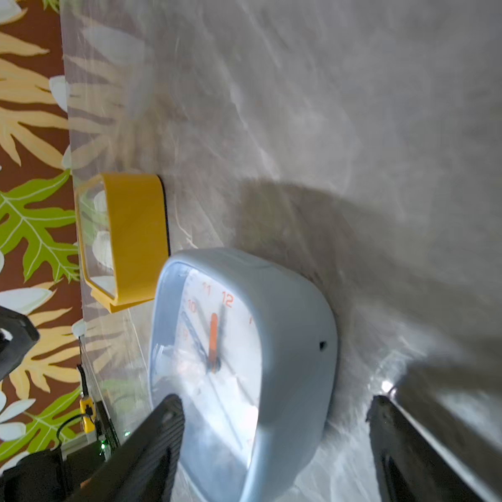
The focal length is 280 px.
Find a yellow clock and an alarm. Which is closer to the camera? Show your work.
Yellow clock: at (120, 208), depth ≈ 20.6 cm
Alarm: at (268, 358), depth ≈ 9.2 cm
Depths: 9.2 < 20.6
Closer: alarm
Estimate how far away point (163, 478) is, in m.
0.083
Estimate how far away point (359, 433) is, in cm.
11.4
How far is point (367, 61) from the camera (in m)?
0.096
